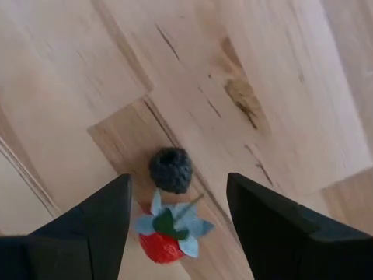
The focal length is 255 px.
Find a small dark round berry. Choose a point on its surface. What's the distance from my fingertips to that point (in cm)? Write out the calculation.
Where the fingertips would meet: at (182, 184), depth ≈ 10.9 cm
Small dark round berry: at (170, 169), depth ≈ 12.8 cm
Ahead = object depth − fingertip depth = 12.8 − 10.9 = 1.9 cm
Right of the fingertips ≈ -0.4 cm
Down from the fingertips ≈ -0.5 cm
Distance = √(ahead² + right² + down²) = √(1.9² + (-0.4)² + (-0.5)²) = 2.0 cm
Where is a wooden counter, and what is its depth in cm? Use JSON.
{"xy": [45, 92], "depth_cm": 13.2}
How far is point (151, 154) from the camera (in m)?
0.14
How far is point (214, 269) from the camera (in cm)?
17.1
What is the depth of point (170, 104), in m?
0.13
